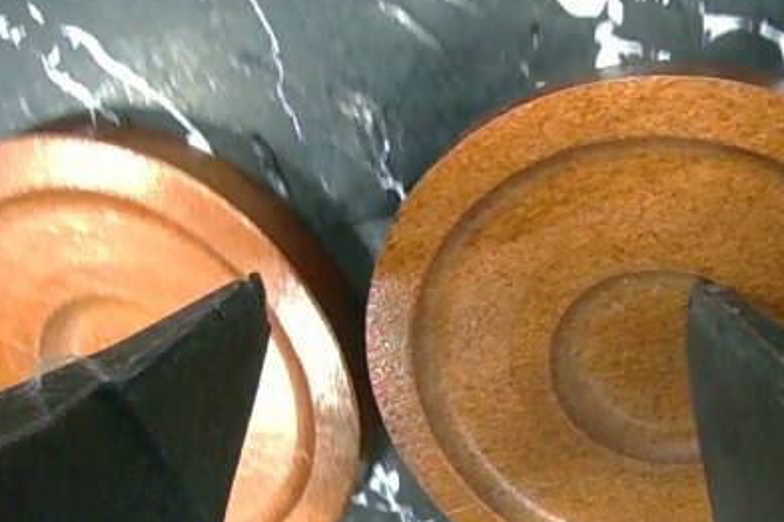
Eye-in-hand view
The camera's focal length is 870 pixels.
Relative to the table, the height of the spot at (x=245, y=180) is 0.0 cm.
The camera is 14.2 cm above the table.
